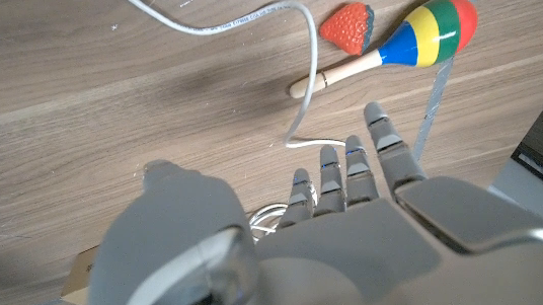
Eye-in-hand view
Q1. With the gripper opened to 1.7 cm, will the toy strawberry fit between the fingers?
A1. No.

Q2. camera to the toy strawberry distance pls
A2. 21.5 cm.

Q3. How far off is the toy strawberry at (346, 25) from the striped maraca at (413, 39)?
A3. 6.9 cm.

